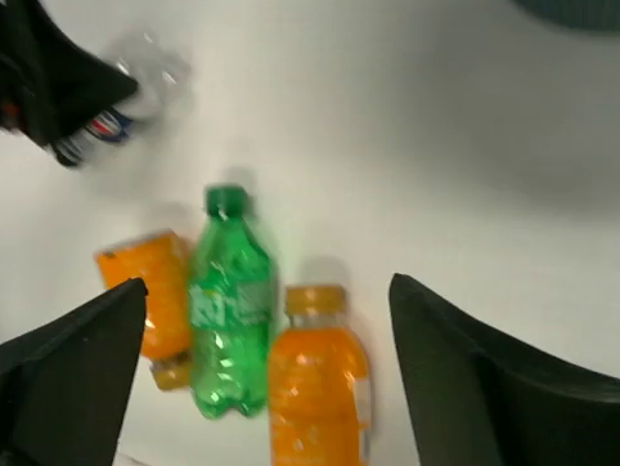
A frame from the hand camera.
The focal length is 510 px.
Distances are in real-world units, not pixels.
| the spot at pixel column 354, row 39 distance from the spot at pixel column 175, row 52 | 16.2 cm |
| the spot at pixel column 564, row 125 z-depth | 28.8 cm |
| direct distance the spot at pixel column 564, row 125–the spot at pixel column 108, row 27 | 39.0 cm |
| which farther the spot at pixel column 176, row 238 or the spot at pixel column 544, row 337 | the spot at pixel column 176, row 238 |
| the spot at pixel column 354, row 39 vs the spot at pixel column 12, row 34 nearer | the spot at pixel column 12, row 34 |
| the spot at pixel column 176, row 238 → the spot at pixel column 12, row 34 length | 17.7 cm |
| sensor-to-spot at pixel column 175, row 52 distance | 41.8 cm |
